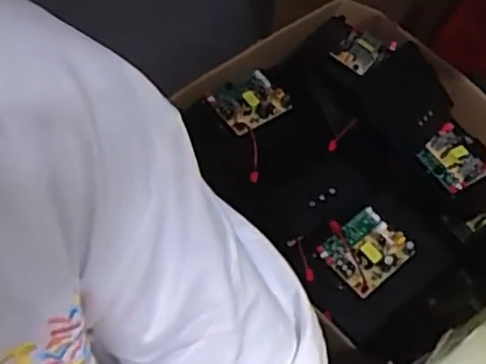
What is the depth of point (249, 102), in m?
1.028
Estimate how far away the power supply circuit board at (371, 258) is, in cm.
91.7
